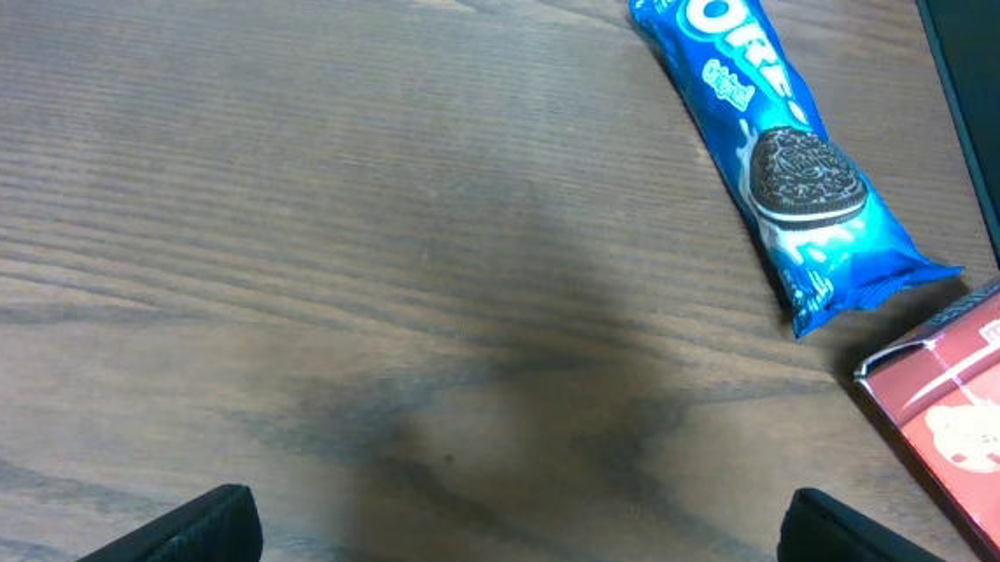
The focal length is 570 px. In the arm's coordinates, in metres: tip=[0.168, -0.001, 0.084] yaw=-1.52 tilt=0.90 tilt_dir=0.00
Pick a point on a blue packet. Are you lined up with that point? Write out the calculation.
Blue packet: at (845, 254)
Going straight down, the gripper lands at: (492, 549)
Offset right in the image ≈ 0.120 m
Offset up in the image ≈ 0.094 m
Image right, in the arm's axes = (cos(yaw), sin(yaw)) = (cos(-1.52), sin(-1.52)) = (0.051, -0.999)
Image up, in the arm's axes = (-sin(yaw), cos(yaw)) = (0.999, 0.051)
Move = offset right × image right + offset up × image up = 0.120 × (0.051, -0.999) + 0.094 × (0.999, 0.051) = (0.100, -0.115) m
Target = tip + move = (0.168, -0.001) + (0.100, -0.115) = (0.268, -0.116) m
Distance to move = √(0.100² + (-0.115)²) = 0.152 m
Lined up (within 0.02 m)? 0.152 ≥ 0.02, so no
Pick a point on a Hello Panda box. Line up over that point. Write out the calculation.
Hello Panda box: at (969, 384)
Going straight down, the gripper lands at: (492, 549)
Offset right in the image ≈ 0.146 m
Offset up in the image ≈ 0.047 m
Image right, in the arm's axes = (cos(yaw), sin(yaw)) = (cos(-1.52), sin(-1.52)) = (0.051, -0.999)
Image up, in the arm's axes = (-sin(yaw), cos(yaw)) = (0.999, 0.051)
Move = offset right × image right + offset up × image up = 0.146 × (0.051, -0.999) + 0.047 × (0.999, 0.051) = (0.054, -0.143) m
Target = tip + move = (0.168, -0.001) + (0.054, -0.143) = (0.222, -0.144) m
Distance to move = √(0.054² + (-0.143)²) = 0.153 m
Lined up already (within 0.02 m)? 0.153 ≥ 0.02, so no
